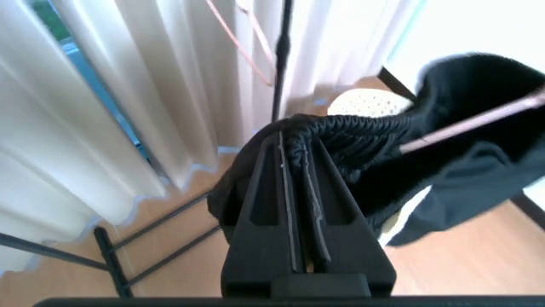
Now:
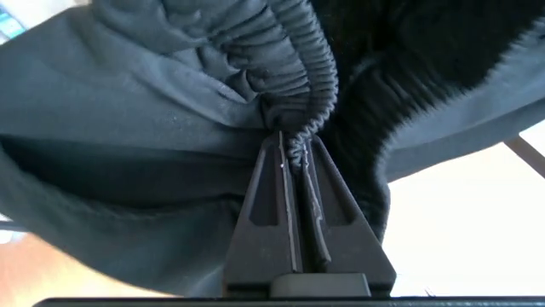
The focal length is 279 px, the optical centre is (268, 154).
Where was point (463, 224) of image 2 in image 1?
[476, 282]
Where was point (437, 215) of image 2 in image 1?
[449, 270]
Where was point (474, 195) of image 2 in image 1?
[486, 253]
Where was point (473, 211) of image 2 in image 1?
[486, 270]
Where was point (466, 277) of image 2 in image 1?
out of view
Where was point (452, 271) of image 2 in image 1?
out of view
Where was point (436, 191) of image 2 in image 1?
[447, 246]
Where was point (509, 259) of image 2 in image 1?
out of view
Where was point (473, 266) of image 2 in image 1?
out of view
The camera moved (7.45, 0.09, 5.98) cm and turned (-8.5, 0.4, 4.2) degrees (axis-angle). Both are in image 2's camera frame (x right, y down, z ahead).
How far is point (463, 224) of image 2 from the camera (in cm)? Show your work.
Match in image 1: (476, 282)
Lens distortion: small
Corrected for the turn = (476, 282) rotated by (8.5, -0.4, -4.2) degrees = (470, 220)
Shift in x = 470 - 463 = 7 px, too small to triangulate
Depth by eye ≈ 119.4 cm
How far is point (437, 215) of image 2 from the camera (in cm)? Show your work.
Match in image 1: (449, 270)
Lens distortion: small
Corrected for the turn = (449, 270) rotated by (8.5, -0.4, -4.2) degrees = (444, 211)
Shift in x = 444 - 437 = 7 px, too small to triangulate
Depth by eye ≈ 120.8 cm
